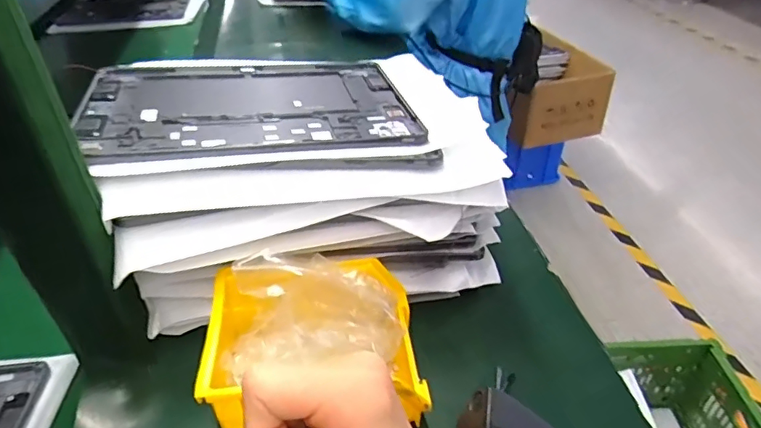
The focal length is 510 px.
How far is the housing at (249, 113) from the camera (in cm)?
42.7
